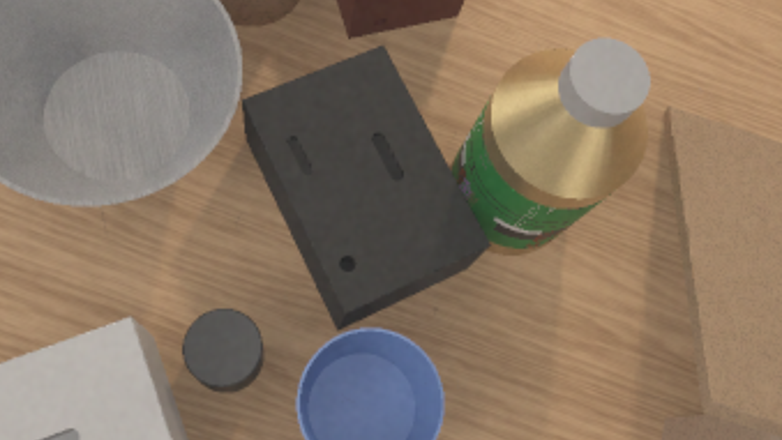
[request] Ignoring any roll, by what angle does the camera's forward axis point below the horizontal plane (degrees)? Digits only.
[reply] 72
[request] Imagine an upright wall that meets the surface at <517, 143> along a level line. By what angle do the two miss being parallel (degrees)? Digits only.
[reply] 37
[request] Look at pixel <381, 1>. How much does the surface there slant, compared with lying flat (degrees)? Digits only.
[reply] 90
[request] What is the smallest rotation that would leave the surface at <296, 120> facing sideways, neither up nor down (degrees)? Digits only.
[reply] 90
